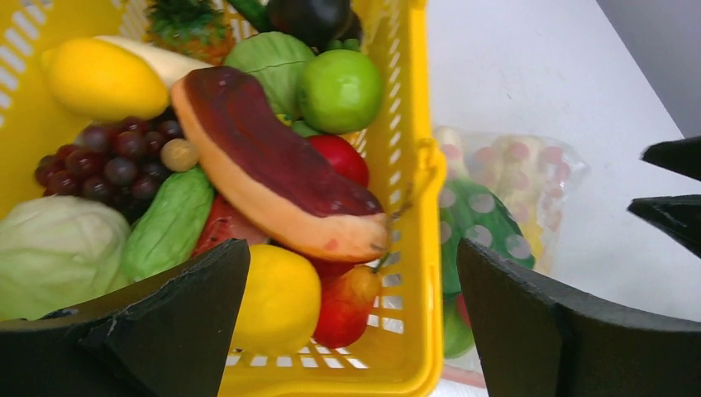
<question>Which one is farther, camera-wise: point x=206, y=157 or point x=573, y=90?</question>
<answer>Point x=573, y=90.</answer>
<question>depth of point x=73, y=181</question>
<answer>26.2 cm.</answer>
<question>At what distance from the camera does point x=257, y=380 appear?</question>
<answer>18.4 cm.</answer>
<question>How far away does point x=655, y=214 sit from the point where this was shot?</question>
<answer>26.6 cm.</answer>
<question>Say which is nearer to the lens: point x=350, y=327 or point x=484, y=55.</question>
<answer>Point x=350, y=327.</answer>
